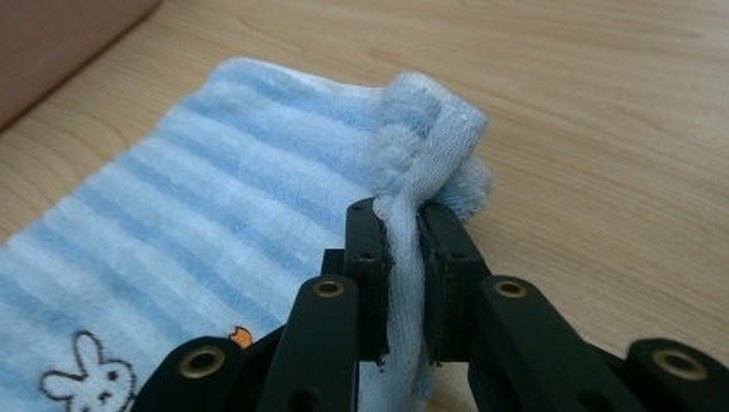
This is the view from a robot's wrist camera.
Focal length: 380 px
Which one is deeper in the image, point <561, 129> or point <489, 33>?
point <489, 33>
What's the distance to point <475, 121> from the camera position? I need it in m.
around 0.095 m
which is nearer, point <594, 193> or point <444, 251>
point <444, 251>
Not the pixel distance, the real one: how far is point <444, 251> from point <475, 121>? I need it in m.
around 0.038 m
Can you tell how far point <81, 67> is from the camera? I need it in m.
around 0.217 m
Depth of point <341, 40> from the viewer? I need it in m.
around 0.199 m
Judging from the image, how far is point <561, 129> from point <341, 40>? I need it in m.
around 0.119 m
